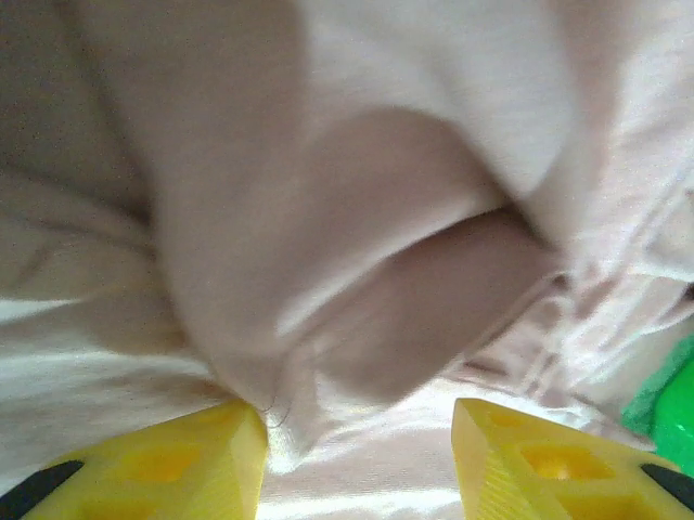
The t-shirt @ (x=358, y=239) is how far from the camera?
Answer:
8.2 cm.
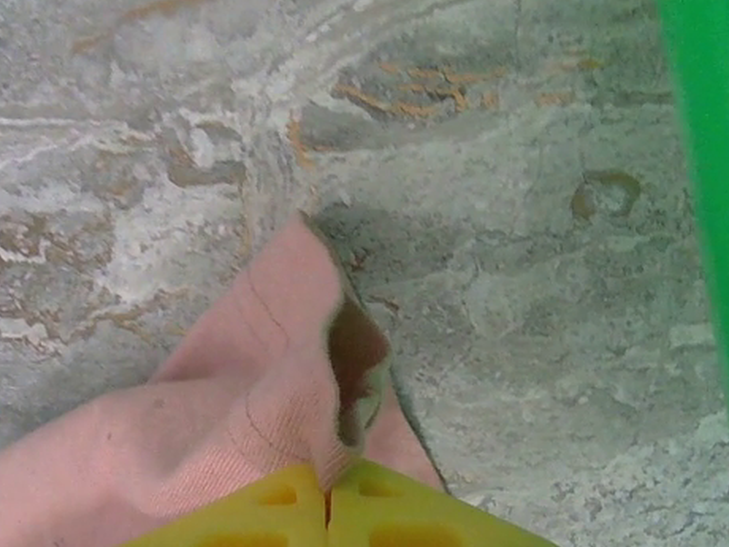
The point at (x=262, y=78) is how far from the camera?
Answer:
16.1 cm.
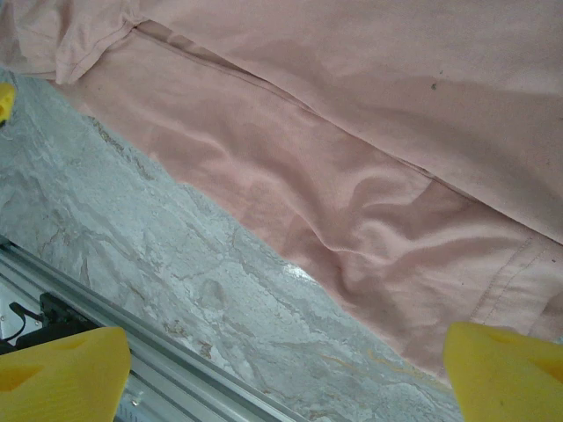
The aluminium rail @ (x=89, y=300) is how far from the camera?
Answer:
46.1 cm.
